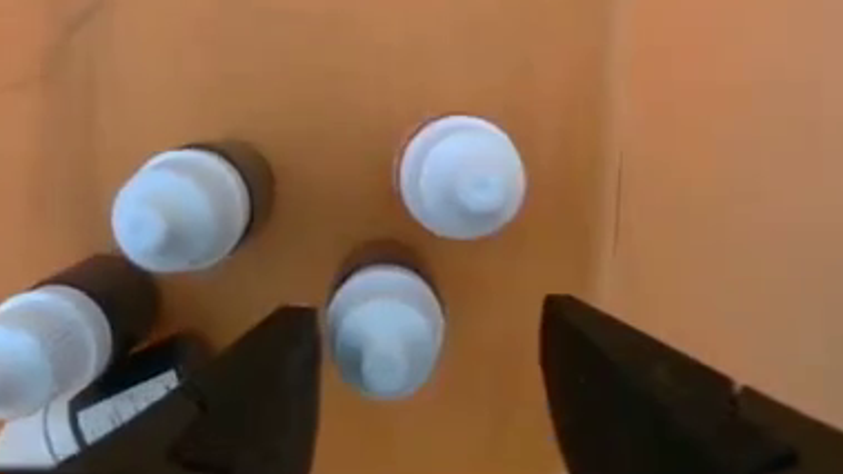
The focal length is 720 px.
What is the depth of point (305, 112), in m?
0.131
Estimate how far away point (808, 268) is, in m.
0.131
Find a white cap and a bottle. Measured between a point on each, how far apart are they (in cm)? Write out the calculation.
White cap: at (461, 163), depth ≈ 10.0 cm
Bottle: at (52, 337), depth ≈ 10.5 cm
Difference across the image ≈ 6.4 cm
Depth difference = 10.5 − 10.0 = 0.5 cm
Distance = √(difference across the image² + depth difference²) = √(6.4² + 0.5²) = 6.4 cm
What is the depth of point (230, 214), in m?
0.112
